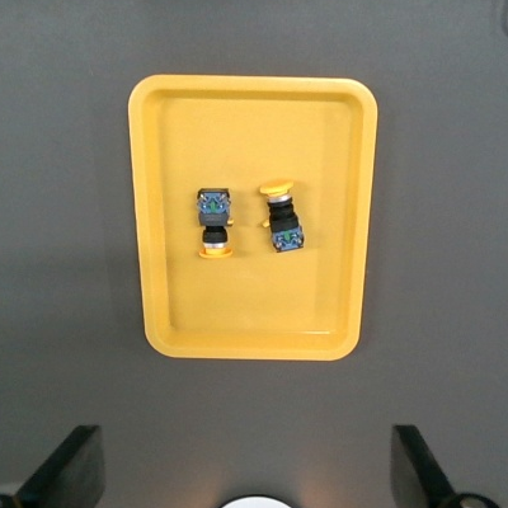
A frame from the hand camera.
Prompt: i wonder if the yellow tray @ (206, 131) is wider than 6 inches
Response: Yes.

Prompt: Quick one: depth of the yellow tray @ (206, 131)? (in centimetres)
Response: 55.5

